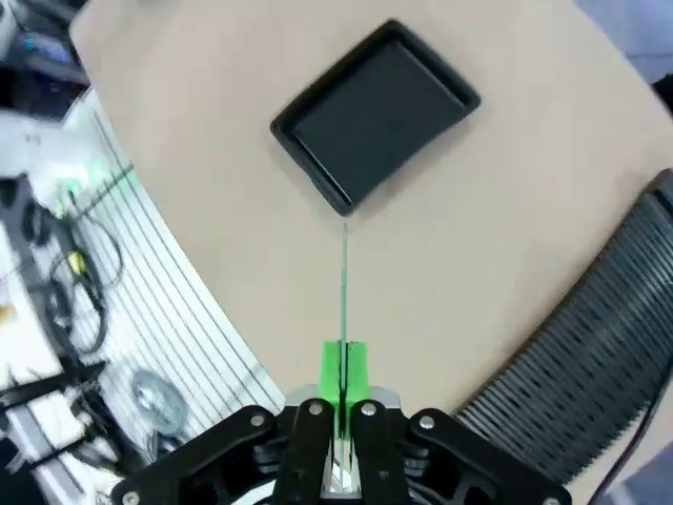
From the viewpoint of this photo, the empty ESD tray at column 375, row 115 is 0.394 metres away.
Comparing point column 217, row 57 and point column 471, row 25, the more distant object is point column 217, row 57.
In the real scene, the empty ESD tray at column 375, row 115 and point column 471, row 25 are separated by 0.163 metres, point to point.
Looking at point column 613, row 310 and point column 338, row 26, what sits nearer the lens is point column 613, row 310.
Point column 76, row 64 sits 1.395 metres from the camera.
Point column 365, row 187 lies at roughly 0.403 metres from the camera.
